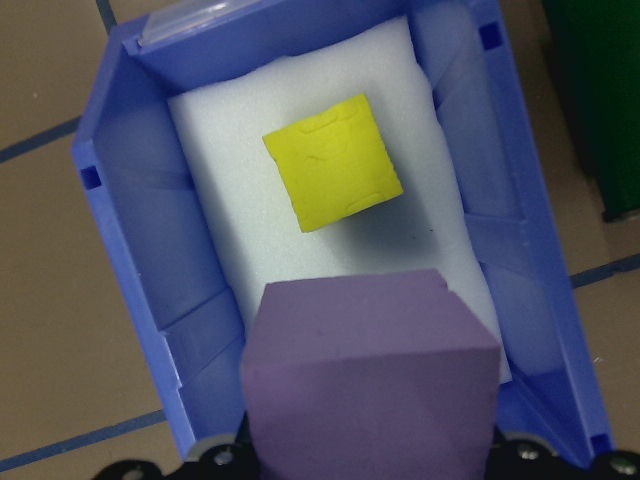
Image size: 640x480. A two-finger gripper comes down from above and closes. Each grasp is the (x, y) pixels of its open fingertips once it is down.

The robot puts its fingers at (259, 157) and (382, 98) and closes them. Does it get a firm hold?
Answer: Yes

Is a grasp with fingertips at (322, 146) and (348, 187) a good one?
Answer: No

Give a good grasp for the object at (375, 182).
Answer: [[275, 192], [398, 140]]

